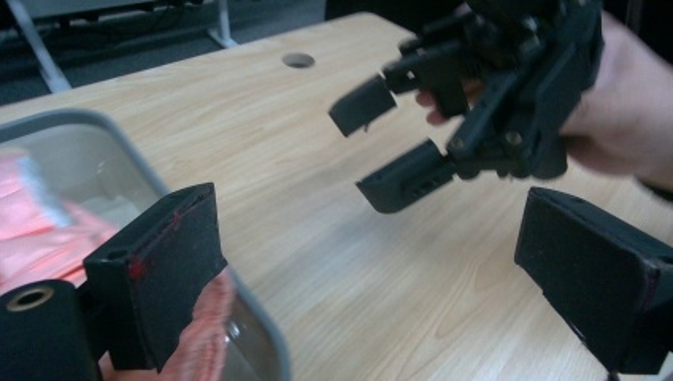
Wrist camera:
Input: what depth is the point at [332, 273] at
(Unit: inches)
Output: 11.4 inches
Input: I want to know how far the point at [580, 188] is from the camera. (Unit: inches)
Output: 15.8 inches
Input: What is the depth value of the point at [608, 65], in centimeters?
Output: 16.2 centimeters
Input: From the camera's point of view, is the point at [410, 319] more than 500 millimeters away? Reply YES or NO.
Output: NO
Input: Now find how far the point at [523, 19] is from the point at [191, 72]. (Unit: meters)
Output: 0.430 meters
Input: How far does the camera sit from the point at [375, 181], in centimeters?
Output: 15.7 centimeters
